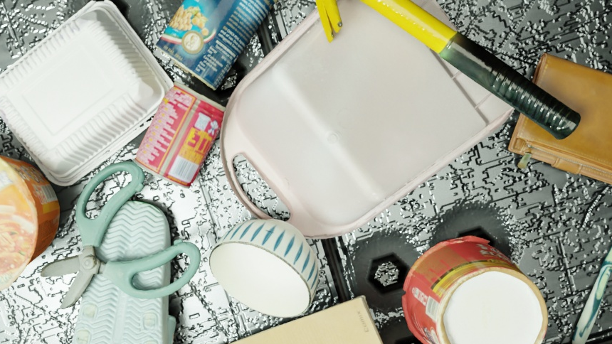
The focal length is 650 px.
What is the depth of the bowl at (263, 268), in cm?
68.9
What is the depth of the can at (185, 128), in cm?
67.9
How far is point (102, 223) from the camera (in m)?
0.672
